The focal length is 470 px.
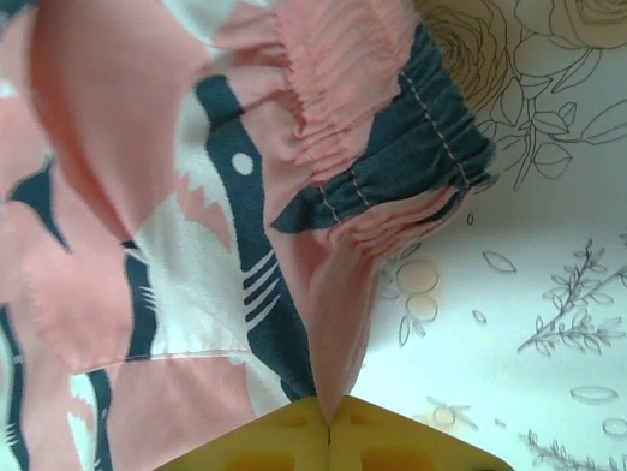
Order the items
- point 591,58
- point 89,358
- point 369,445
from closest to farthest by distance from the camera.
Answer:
point 369,445
point 591,58
point 89,358

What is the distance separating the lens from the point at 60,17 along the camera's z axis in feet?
0.499

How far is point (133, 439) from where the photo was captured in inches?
6.23

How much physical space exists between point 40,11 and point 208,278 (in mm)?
103

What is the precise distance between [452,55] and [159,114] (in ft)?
0.293

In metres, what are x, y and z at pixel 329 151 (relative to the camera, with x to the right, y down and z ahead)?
(0.004, -0.022, 0.123)

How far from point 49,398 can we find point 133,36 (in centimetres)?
14.1

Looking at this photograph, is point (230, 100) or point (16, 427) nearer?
point (230, 100)

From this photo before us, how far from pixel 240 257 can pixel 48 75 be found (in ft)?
0.299

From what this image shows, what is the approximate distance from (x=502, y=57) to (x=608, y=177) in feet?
0.136

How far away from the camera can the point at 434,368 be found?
14.6cm

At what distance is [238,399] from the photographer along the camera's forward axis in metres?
0.145

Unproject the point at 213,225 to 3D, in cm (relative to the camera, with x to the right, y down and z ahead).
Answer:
(-3.0, -0.3, 14.0)

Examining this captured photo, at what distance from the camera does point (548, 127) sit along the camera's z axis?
0.122 meters

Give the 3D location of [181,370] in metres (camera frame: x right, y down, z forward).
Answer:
(-0.043, 0.044, 0.152)

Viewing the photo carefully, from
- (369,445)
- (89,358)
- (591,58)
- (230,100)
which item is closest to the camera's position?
(369,445)

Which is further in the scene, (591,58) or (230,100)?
(230,100)

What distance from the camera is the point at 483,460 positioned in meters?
0.065

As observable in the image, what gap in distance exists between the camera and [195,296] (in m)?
0.144

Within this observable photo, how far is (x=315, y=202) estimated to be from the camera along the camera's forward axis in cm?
12.5

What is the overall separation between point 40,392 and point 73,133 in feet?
0.348

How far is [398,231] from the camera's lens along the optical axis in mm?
119

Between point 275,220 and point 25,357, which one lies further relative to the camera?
point 25,357
